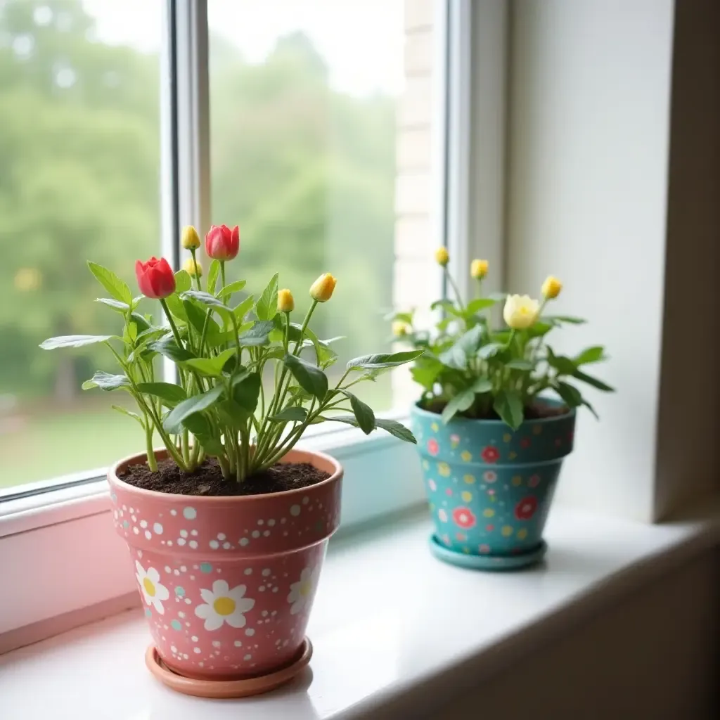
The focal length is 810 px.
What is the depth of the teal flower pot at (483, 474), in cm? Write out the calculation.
Endpoints: (494, 419), (494, 570)
Physical size ≈ 16.7 cm
Size in the image = 570 - 419 = 151 px
Depth = focal length * physical size / size in the image = 810 * 16.7 / 151 = 89.6 cm
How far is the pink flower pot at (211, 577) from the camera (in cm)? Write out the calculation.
Endpoints: (113, 517), (340, 517)
Physical size ≈ 17.4 cm
Size in the image = 340 - 113 = 227 px
Depth = focal length * physical size / size in the image = 810 * 17.4 / 227 = 62.1 cm
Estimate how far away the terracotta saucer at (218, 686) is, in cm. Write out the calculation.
Endpoints: (145, 663), (311, 657)
Physical size ≈ 13.3 cm
Size in the image = sqrt((311 - 145)^2 + (663 - 657)^2) = 166 px
Depth = focal length * physical size / size in the image = 810 * 13.3 / 166 = 64.9 cm
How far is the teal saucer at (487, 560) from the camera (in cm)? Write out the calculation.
Endpoints: (430, 550), (543, 557)
Physical size ≈ 12.9 cm
Size in the image = sqrt((543 - 430)^2 + (557 - 550)^2) = 113 px
Depth = focal length * physical size / size in the image = 810 * 12.9 / 113 = 92.5 cm
